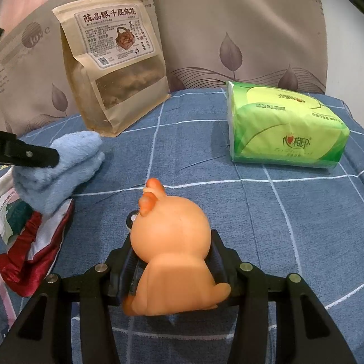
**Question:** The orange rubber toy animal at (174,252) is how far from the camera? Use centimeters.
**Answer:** Around 8.0 centimeters.

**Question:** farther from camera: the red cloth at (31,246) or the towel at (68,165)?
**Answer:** The towel.

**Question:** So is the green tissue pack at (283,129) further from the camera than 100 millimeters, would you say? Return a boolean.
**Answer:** True

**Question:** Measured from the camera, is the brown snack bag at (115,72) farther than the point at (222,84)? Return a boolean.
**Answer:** False

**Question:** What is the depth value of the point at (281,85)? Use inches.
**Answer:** Around 12.8 inches.

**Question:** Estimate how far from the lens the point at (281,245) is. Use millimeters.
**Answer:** Around 110 millimeters.

